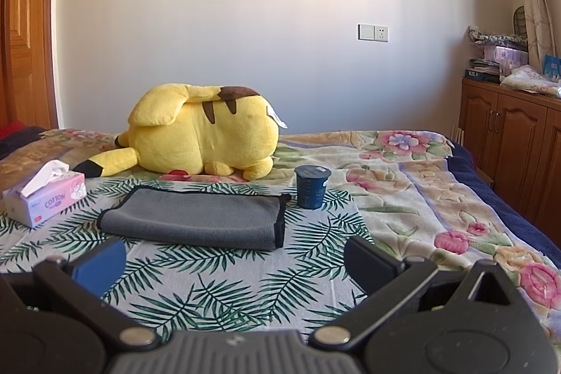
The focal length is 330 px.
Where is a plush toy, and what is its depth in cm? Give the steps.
Position in the image: (181, 127)
Edge pixels: (179, 169), (181, 84)
Span in pixels = √((181 - 179)² + (169 - 84)²) = 85 px
True span ≈ 21.6 cm
Depth = focal length · true span / span in pixels = 330 · 21.6 / 85 = 83.9 cm
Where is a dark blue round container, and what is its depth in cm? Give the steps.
Position in the image: (313, 177)
Edge pixels: (312, 165), (312, 209)
Span in pixels = 209 - 165 = 44 px
True span ≈ 8.1 cm
Depth = focal length · true span / span in pixels = 330 · 8.1 / 44 = 60.8 cm
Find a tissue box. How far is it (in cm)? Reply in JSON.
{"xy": [32, 210], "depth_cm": 49.3}
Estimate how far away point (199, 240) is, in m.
0.47
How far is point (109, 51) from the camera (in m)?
1.81
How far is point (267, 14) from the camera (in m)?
1.64
